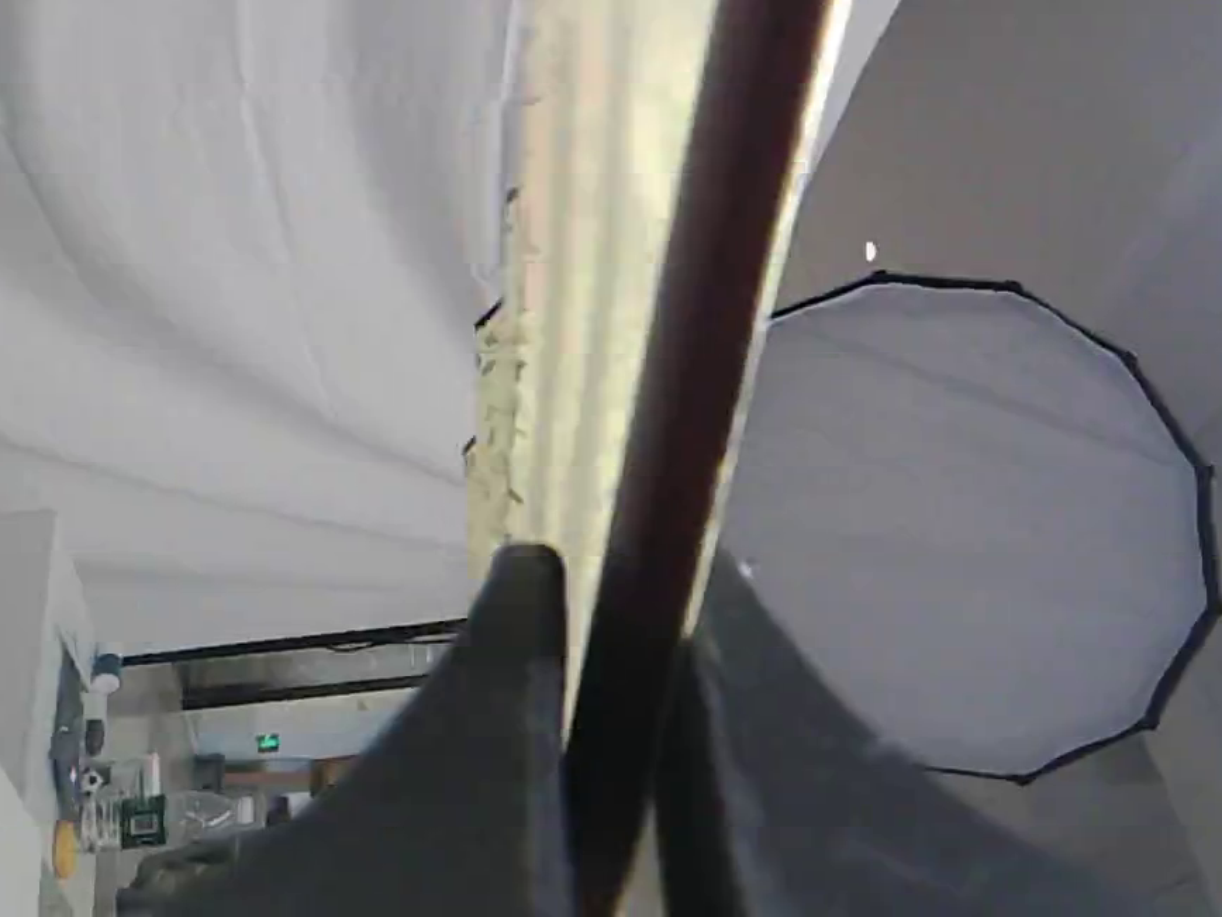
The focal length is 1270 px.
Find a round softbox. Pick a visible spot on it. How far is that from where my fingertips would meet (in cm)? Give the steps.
Where the fingertips would meet: pixel (606, 643), depth ≈ 12.2 cm
Round softbox: pixel (969, 531), depth ≈ 214.6 cm
Forward = object depth − fingertip depth = 214.6 − 12.2 = 202.4 cm
Right of the fingertips ≈ 64.1 cm
Down from the fingertips ≈ 30.1 cm
Straight-line distance = √(forward² + right² + down²) = √(202.4² + 64.1² + 30.1²) = 214.4 cm
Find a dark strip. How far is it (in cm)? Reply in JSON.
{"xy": [368, 637], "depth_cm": 254.9}
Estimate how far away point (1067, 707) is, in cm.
203.6
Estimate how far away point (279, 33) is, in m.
1.318
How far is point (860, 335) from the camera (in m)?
2.284
